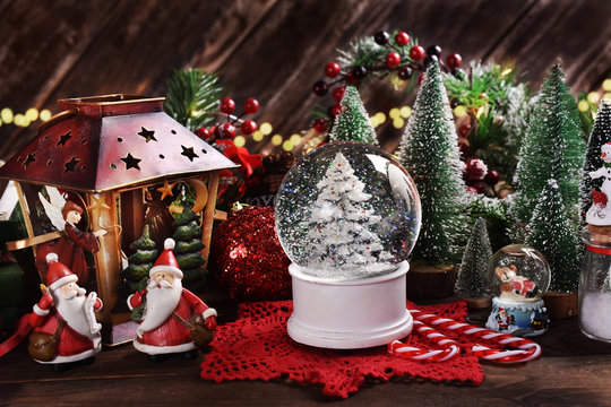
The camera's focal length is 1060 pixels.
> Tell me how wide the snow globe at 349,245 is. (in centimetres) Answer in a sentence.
Width-wise, the snow globe at 349,245 comes in at 9.4 centimetres.
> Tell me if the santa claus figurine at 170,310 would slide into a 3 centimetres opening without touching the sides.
no
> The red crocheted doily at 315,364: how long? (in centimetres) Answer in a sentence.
Tip to tip, the red crocheted doily at 315,364 measures about 18.4 centimetres.
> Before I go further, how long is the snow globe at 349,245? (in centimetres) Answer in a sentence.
The estimated length of the snow globe at 349,245 is 14.8 centimetres.
